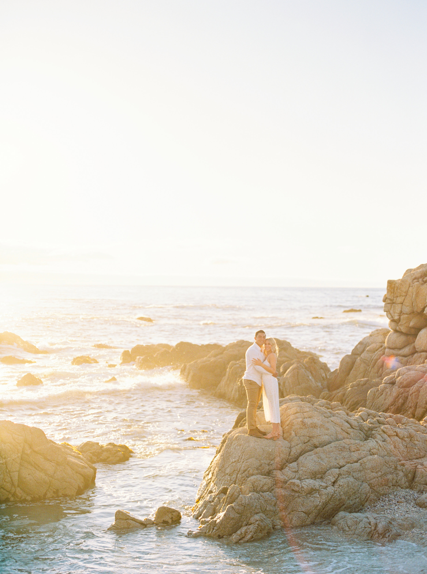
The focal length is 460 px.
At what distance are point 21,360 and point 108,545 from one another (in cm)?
2193

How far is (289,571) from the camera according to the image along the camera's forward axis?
6.59 m

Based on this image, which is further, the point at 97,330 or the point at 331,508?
the point at 97,330

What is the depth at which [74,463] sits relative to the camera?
1028cm

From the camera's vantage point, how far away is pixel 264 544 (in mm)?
7473

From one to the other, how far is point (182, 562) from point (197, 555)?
0.30 meters

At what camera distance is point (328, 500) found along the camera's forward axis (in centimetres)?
814

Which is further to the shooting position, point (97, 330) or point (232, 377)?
point (97, 330)

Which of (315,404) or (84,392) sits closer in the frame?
(315,404)

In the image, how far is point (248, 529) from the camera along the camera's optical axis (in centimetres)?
767

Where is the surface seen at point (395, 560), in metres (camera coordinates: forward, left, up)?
(6.71, -2.68, -4.02)

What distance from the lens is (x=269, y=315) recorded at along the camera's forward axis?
66562 mm

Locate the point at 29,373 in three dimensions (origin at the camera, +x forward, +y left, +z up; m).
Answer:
(21.45, 8.65, -4.07)

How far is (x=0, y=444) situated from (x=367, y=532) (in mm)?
7620

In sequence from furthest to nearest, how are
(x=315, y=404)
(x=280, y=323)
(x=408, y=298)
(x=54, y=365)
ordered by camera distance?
(x=280, y=323)
(x=54, y=365)
(x=408, y=298)
(x=315, y=404)

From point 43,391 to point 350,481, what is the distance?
14.9m

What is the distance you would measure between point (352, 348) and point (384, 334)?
40.3 feet

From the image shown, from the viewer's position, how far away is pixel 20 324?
157 feet

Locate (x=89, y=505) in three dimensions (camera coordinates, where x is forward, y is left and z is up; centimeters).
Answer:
(930, 252, -445)

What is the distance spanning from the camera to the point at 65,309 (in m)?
65.7

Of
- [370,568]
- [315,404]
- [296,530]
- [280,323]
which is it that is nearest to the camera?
[370,568]

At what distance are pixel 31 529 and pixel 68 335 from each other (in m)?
33.7

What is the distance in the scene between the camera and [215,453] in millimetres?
10992
